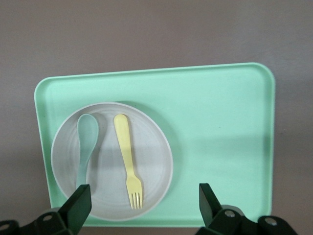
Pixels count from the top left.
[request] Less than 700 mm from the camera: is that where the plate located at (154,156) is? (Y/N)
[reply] Y.
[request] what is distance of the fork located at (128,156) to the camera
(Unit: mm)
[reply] 311 mm from the camera.
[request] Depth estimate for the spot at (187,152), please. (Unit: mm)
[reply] That's 310 mm.
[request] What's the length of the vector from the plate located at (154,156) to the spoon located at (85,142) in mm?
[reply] Around 116 mm, point to point.
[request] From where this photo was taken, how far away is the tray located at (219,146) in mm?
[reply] The camera is 305 mm from the tray located at (219,146).
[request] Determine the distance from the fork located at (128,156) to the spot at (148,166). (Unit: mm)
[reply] They're about 38 mm apart.
